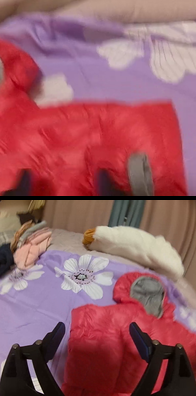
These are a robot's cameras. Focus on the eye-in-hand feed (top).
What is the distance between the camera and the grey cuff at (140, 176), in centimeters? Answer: 10.8 centimeters
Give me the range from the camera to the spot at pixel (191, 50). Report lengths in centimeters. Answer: 26.5 centimeters
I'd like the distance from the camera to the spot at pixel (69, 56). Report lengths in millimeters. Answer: 306 millimeters
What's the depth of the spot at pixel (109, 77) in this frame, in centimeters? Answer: 26.0 centimeters
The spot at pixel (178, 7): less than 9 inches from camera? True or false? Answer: false
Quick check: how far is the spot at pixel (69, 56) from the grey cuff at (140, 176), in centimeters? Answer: 23.7 centimeters
